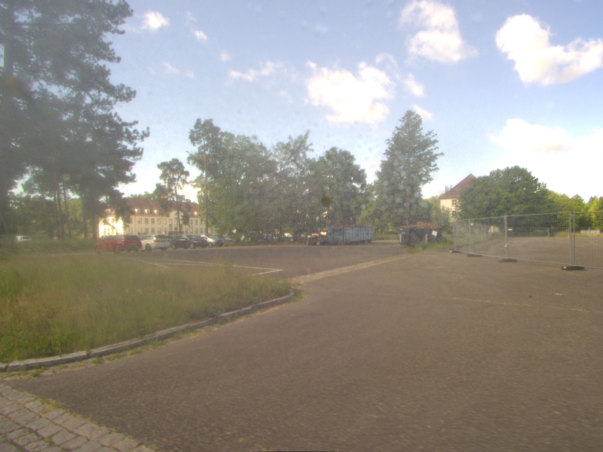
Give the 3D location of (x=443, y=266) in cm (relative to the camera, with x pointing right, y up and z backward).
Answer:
(592, -163, -1548)

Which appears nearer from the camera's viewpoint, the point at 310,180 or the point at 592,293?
the point at 592,293

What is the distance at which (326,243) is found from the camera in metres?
33.7

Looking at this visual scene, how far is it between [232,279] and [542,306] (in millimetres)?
6735

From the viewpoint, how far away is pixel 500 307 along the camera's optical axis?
23.8 ft

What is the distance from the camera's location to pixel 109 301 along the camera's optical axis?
619 cm

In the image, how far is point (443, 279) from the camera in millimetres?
11447

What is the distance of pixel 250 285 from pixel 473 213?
69.9m

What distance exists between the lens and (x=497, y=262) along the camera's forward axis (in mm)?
16804

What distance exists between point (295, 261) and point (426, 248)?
47.2 ft

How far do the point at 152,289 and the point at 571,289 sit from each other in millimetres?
9870

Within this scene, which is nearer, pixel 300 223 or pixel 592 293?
pixel 592 293

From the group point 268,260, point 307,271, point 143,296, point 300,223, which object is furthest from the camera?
point 300,223

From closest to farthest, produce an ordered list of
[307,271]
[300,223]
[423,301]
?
1. [423,301]
2. [307,271]
3. [300,223]

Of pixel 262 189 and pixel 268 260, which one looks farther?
pixel 262 189

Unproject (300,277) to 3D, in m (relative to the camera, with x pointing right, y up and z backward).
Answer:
(-0.05, -1.74, -12.97)

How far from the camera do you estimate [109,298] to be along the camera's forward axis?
617 centimetres

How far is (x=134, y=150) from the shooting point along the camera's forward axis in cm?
2373

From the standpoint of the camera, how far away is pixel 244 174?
37938 millimetres

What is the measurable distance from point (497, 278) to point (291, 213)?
25085 millimetres

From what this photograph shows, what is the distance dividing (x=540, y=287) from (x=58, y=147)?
26.9 meters

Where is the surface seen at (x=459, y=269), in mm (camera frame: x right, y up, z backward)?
(6078, -1604, -14308)

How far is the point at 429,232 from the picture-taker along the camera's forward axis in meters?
30.9
